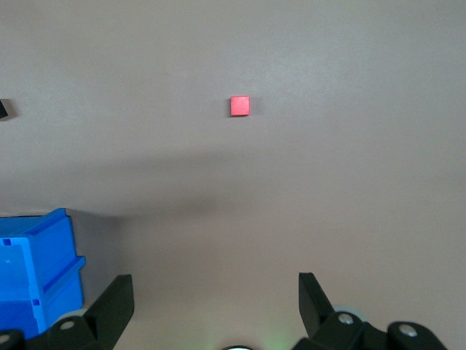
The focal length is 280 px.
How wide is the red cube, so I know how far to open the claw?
1.4 inches.
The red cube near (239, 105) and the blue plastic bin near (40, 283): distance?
18.9 inches.
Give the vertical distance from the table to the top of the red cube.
0.9 inches.
